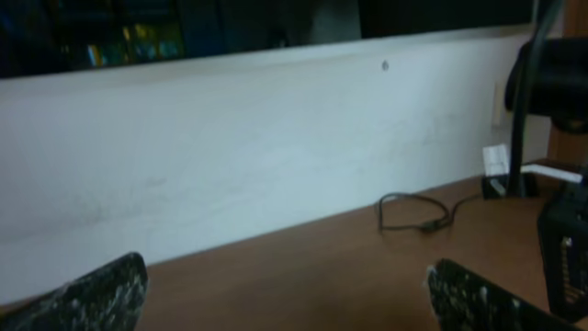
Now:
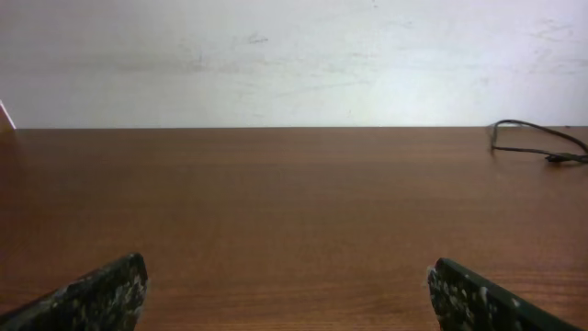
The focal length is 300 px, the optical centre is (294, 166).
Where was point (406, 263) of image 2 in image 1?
out of view
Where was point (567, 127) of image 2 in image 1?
[430, 189]
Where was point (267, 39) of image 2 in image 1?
[165, 179]
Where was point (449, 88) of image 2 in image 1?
[335, 182]
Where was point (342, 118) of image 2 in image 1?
[251, 228]
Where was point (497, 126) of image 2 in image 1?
[381, 202]
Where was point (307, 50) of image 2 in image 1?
[204, 179]
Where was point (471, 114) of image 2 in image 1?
[359, 197]
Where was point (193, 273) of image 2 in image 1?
out of view
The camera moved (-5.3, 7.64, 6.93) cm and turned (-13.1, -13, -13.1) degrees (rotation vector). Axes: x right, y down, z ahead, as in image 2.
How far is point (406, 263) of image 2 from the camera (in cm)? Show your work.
In image 1: out of view, so can't triangulate
Depth by eye ≈ 31.5 cm
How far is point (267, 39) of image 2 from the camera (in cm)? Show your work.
In image 1: (165, 179)
Lens distortion: small
Corrected for the turn = (165, 179) rotated by (13.1, 13, 13.1) degrees = (245, 90)
Disparity in y = 90 − 39 = 51 px
Pixels from centre = 90 − 166 = -76 px
Depth = (focal length × move down − pixels from centre × move ahead) / disparity = (300 × 7.64 − (-76) × 6.93) / 51 = (2292 − (-526.68)) / 51 = 2818.68 / 51 = 55.3 cm
